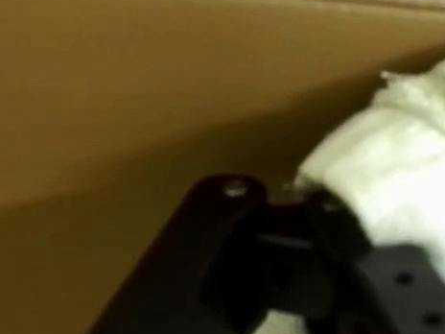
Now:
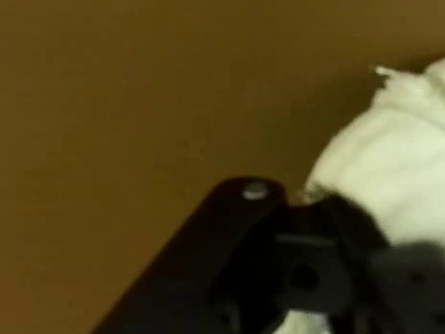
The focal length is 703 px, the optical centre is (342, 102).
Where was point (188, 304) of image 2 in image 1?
on the gripper
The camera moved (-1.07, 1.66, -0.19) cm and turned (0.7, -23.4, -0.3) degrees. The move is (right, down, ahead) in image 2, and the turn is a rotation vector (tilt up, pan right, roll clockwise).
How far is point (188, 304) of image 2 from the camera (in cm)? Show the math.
In image 1: it moves with the camera, so can't triangulate
Depth by eye ≈ 10.1 cm
